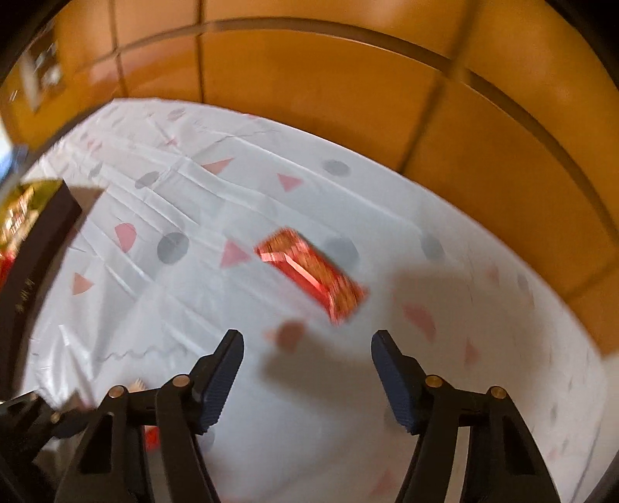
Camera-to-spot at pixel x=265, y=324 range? approx. 15.5 cm
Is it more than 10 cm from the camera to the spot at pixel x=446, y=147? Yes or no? yes
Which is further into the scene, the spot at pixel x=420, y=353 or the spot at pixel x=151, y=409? the spot at pixel x=420, y=353
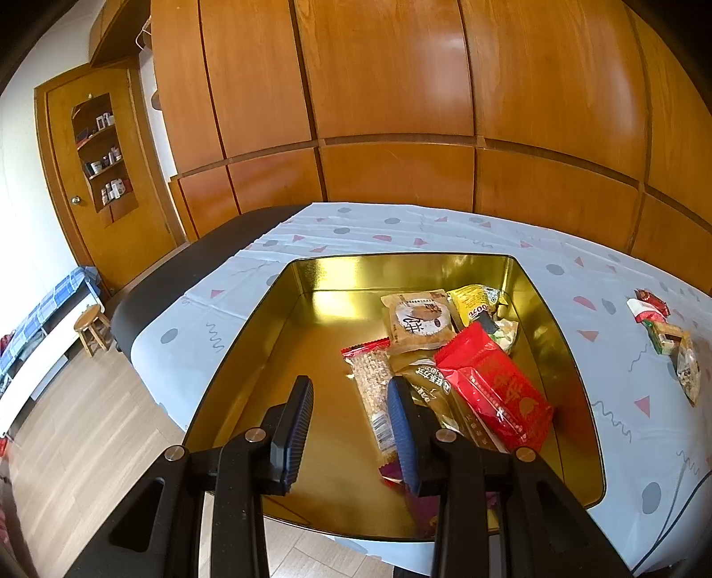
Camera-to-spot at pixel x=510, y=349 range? approx. 21.8 cm
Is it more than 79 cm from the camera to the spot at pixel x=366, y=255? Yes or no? no
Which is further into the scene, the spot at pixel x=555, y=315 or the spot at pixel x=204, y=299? the spot at pixel x=204, y=299
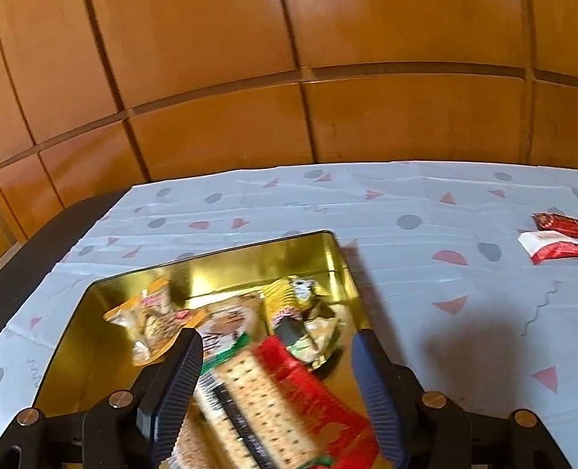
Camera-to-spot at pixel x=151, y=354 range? approx. 25.7 cm
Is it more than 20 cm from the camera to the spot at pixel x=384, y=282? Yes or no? yes
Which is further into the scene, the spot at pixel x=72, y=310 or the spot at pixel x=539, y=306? the spot at pixel x=72, y=310
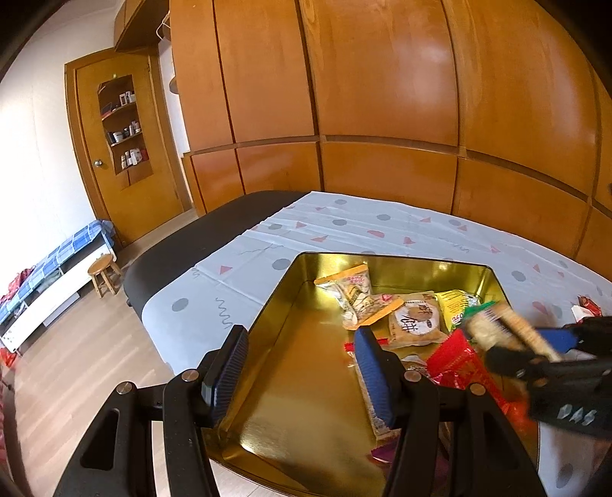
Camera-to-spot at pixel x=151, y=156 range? approx. 180.0 cm
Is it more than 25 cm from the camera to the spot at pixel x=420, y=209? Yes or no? yes
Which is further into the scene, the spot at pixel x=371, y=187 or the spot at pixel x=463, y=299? the spot at pixel x=371, y=187
